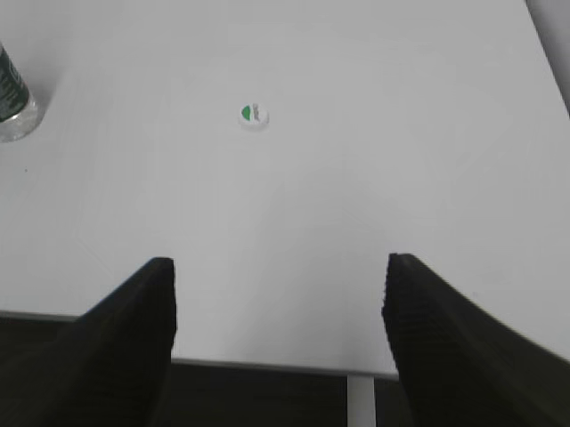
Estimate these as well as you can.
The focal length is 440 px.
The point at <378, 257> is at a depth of 38.0cm.
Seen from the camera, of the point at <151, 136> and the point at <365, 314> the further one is the point at <151, 136>.
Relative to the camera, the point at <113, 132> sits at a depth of 43.7cm.
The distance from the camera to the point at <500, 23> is 57.3cm.
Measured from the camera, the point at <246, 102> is 47.1cm away.
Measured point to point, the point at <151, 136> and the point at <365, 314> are 26.6cm apart.
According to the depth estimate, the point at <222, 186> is 41.0cm from the camera.
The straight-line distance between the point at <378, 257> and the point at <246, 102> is 21.7cm.
